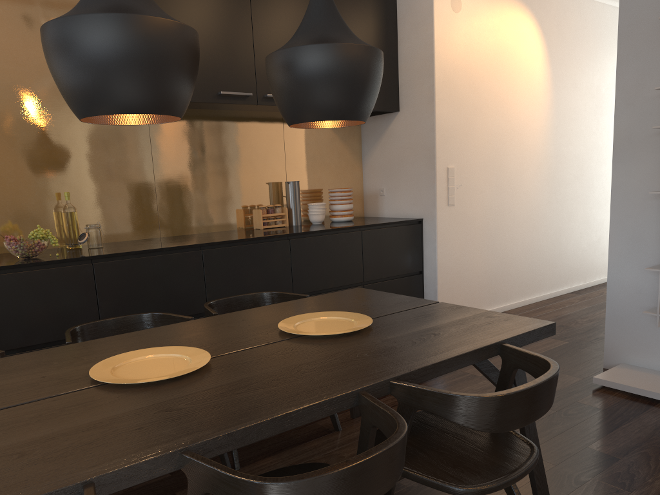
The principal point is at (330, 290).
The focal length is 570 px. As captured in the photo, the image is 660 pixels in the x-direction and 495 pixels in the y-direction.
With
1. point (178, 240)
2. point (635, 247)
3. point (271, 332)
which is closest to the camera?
point (271, 332)

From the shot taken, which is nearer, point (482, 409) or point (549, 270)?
point (482, 409)

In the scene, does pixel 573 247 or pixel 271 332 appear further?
pixel 573 247

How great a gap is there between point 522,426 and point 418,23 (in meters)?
3.62

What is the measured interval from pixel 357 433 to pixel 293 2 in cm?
286

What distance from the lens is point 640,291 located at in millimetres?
3271

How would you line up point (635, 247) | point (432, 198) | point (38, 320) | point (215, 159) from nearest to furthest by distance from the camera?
1. point (38, 320)
2. point (635, 247)
3. point (215, 159)
4. point (432, 198)

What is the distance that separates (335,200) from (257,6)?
150 centimetres

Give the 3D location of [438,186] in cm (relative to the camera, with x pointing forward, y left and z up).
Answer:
(437, -83, 80)

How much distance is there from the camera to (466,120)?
14.7 feet

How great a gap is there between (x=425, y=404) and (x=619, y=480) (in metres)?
1.25

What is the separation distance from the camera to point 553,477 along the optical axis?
7.53 feet

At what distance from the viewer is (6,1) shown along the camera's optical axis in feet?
10.6

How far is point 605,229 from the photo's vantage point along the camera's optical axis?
6.02m

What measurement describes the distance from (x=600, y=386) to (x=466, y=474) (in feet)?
6.54

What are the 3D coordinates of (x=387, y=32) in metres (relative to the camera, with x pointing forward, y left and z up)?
(4.36, -0.44, 1.97)

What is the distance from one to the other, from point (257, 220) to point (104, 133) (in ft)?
3.90

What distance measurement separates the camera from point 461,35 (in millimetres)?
4328

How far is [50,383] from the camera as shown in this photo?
1648mm

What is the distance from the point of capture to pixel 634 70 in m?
3.11

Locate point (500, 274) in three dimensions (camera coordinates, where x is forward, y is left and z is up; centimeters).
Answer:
(499, -149, 14)

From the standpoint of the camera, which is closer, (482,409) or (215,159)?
(482,409)

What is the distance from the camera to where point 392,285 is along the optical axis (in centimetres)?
440
